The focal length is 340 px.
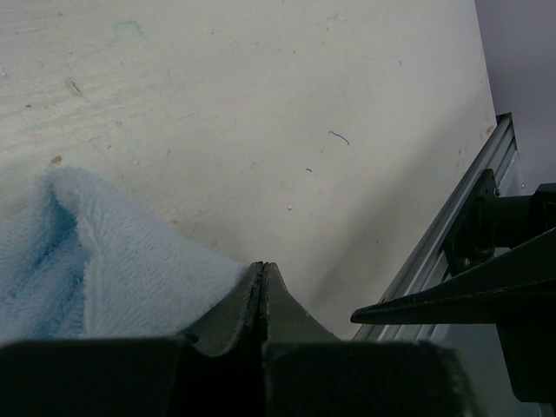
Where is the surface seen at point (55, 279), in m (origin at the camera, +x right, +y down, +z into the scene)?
(-0.080, 0.024, 0.117)

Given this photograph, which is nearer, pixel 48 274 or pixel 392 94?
pixel 48 274

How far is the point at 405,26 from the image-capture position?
33.3cm

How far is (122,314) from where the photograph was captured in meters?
0.117

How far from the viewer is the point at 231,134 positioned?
179mm

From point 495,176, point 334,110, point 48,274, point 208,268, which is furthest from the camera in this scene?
point 495,176

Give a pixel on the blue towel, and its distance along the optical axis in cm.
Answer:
[104, 252], 11.9 cm

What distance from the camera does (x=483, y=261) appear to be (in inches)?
16.50

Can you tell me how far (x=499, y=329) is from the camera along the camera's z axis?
17.9 cm

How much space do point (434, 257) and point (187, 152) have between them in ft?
0.951

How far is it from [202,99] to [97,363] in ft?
0.507

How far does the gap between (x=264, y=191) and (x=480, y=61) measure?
1.634ft

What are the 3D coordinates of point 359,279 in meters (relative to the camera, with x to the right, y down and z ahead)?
(0.057, 0.051, 0.256)

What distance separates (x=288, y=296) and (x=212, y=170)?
0.293ft

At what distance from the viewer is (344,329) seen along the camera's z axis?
0.790 feet

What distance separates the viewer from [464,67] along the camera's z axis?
0.458m

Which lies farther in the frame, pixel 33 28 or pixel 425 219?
pixel 425 219

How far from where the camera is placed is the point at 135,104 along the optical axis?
144 millimetres
